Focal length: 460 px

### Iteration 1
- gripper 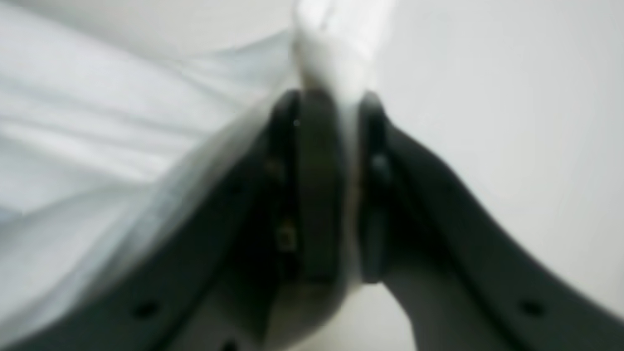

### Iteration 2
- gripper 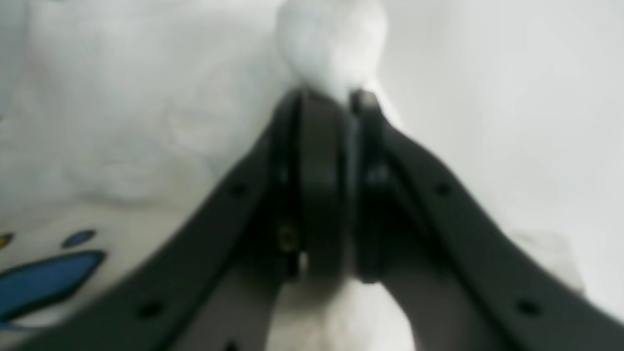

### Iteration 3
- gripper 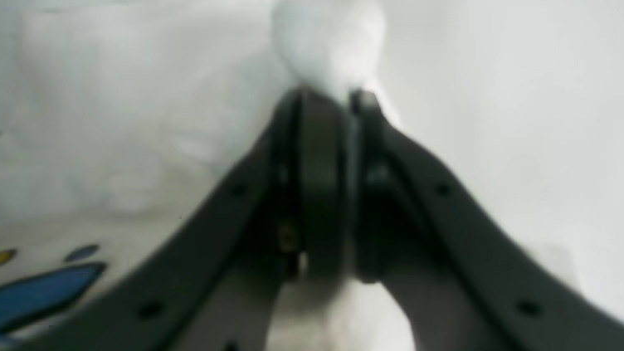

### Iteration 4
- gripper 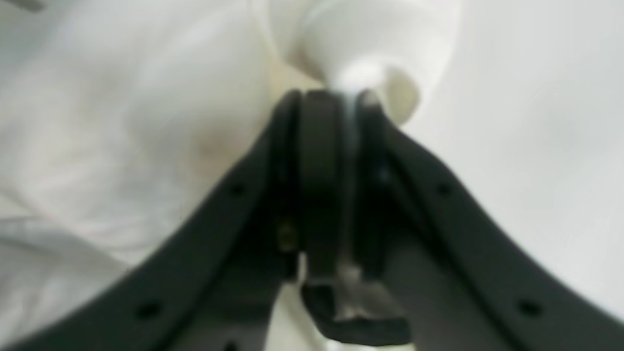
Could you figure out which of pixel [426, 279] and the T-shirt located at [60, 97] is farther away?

The T-shirt located at [60, 97]

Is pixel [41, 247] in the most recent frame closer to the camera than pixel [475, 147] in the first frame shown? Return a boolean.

True

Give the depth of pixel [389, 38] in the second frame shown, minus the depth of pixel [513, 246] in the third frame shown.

15.9 centimeters

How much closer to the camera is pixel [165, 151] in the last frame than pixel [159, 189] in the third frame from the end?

3.2 centimeters

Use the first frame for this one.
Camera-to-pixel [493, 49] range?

48.8 centimeters

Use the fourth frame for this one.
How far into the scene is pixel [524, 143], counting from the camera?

19.2 centimeters

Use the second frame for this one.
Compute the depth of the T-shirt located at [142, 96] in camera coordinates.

23.2 centimeters

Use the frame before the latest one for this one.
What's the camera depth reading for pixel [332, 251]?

10.1 centimeters

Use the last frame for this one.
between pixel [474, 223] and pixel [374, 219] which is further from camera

Pixel [374, 219]

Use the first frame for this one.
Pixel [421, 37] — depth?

49.0 centimeters

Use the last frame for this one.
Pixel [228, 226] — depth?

7.8 centimeters

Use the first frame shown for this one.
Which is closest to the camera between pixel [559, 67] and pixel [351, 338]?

Pixel [559, 67]

